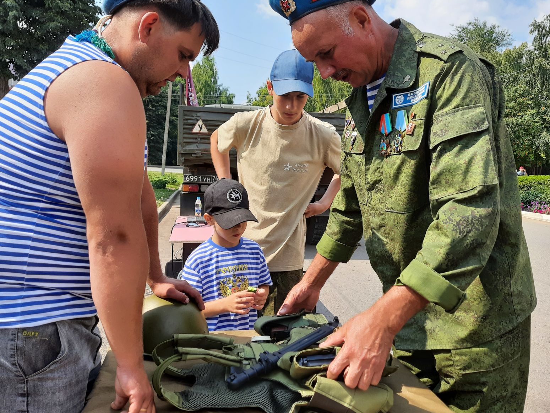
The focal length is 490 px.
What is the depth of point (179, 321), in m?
1.786
